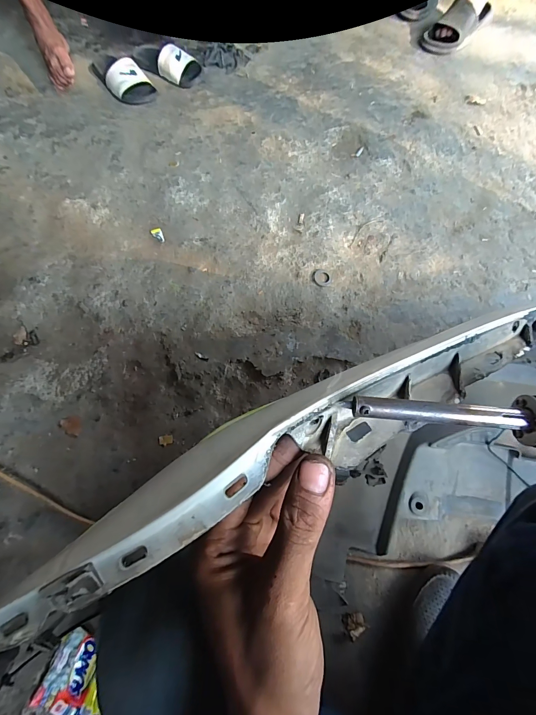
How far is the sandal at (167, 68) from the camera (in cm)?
97.5
